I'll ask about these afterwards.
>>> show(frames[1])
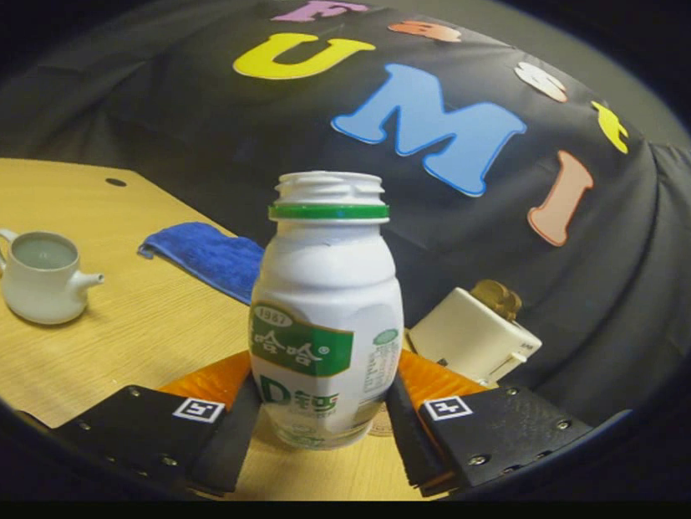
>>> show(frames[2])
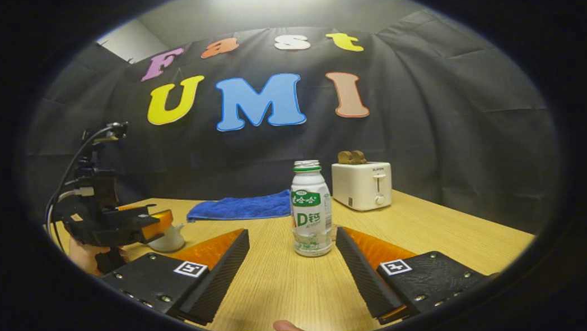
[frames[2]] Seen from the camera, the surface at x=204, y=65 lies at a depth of 568 mm.
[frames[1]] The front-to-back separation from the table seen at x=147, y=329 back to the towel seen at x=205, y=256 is 155 mm.
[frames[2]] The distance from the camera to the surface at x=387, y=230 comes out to 280 mm.
